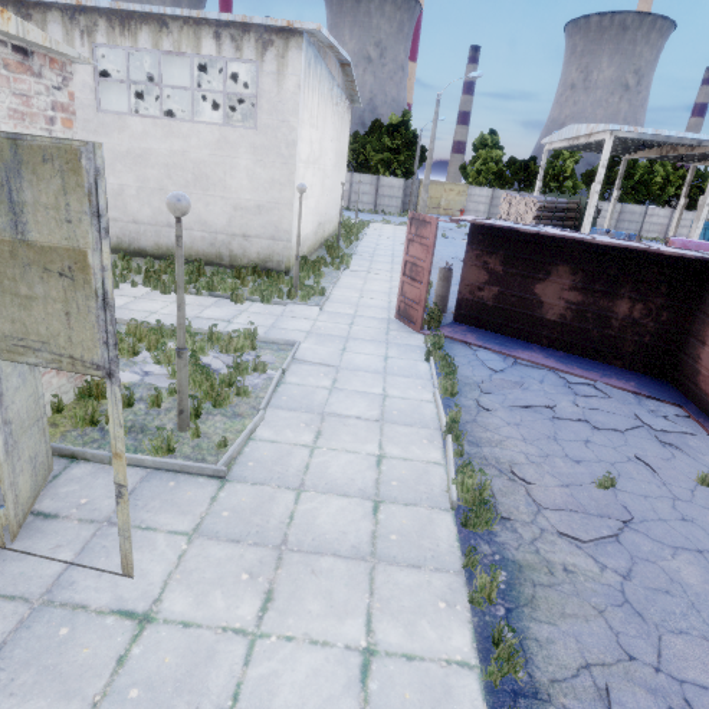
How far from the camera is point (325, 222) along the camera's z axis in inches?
967

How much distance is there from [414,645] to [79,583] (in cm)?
321

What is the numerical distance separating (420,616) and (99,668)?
2.78 m

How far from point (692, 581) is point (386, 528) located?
11.5ft

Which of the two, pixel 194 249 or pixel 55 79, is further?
pixel 194 249

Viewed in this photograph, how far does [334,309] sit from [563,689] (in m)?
10.8

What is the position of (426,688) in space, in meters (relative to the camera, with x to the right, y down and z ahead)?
(0.61, 2.76, 3.96)

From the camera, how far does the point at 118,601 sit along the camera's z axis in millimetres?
4425

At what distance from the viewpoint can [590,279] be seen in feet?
36.3

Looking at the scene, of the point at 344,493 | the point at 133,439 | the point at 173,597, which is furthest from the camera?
the point at 133,439

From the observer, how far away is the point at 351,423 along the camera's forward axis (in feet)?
25.5

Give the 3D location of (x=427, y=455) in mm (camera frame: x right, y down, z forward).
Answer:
(1142, 1526, 7125)

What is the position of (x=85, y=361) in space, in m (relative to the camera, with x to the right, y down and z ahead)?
(-2.14, 0.05, 3.73)

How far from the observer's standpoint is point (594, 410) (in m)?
9.06

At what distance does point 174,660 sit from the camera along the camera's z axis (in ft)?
13.1

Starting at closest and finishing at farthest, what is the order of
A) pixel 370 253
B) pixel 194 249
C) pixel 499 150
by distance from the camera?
pixel 194 249, pixel 370 253, pixel 499 150

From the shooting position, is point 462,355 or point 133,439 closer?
point 133,439

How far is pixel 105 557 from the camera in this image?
486 cm

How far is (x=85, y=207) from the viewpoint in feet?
10.7

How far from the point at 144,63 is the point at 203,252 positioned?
10361 millimetres

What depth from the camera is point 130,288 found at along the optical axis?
13427mm

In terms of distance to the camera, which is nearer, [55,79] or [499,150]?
[55,79]

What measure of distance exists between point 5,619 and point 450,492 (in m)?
4.75
